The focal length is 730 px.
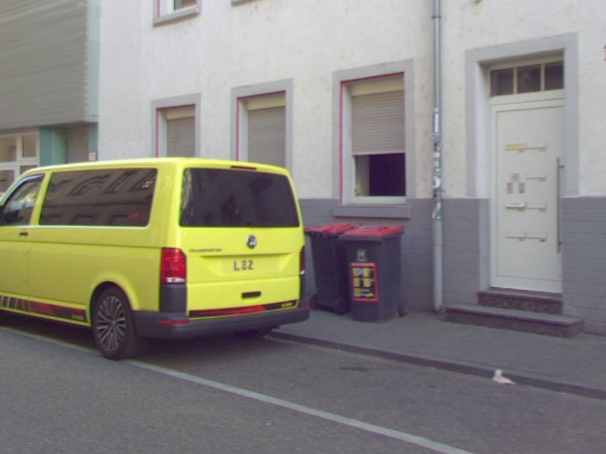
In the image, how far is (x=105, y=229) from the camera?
7.20 m

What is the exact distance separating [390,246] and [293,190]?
57.2 inches

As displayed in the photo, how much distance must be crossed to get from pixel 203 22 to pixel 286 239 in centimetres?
565

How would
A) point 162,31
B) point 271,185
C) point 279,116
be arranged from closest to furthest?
1. point 271,185
2. point 279,116
3. point 162,31

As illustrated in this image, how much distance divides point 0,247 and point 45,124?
722 centimetres

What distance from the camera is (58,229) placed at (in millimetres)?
7831

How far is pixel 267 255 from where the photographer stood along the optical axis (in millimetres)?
7299

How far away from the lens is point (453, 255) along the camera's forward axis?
331 inches

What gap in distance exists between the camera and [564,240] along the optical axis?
7572mm

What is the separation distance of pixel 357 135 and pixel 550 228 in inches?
120

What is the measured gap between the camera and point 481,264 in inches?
321

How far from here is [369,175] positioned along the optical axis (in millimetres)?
10244

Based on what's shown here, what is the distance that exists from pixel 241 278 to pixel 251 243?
0.33 meters

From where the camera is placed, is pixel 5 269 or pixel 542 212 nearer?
pixel 542 212

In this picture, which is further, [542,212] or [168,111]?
[168,111]

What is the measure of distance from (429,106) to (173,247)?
364 centimetres

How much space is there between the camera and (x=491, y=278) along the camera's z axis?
8228 millimetres

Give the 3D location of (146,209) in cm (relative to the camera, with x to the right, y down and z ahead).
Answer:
(-139, -16, 674)

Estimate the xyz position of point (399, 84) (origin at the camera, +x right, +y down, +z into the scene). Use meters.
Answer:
(1.24, -1.76, 9.11)

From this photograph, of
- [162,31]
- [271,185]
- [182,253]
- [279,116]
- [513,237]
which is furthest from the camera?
[162,31]

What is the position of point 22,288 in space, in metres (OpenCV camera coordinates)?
(-3.03, 0.64, 8.35)

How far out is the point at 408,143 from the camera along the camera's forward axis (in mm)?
9076

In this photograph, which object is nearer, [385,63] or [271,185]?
[271,185]
